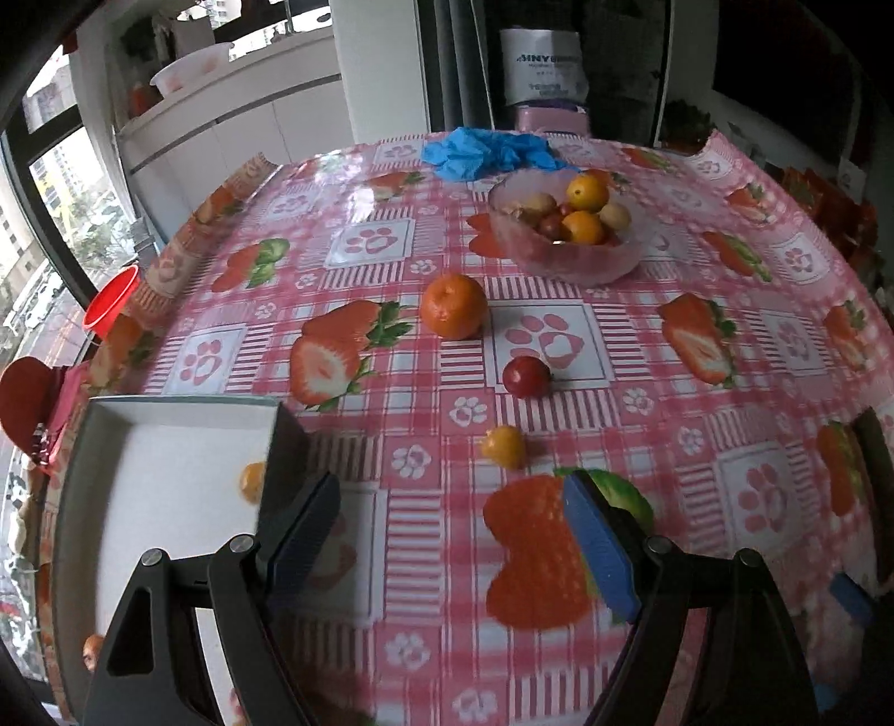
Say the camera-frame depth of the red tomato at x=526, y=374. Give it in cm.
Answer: ~18 cm.
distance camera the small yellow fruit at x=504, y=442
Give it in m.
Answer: ~0.16 m.
